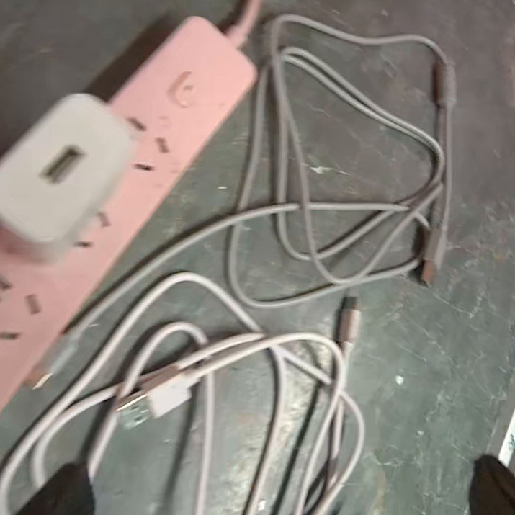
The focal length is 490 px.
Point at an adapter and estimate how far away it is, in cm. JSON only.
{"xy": [51, 180], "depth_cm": 15.0}
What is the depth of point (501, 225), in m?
0.347
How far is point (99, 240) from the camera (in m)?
0.208
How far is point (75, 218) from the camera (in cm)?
15.1
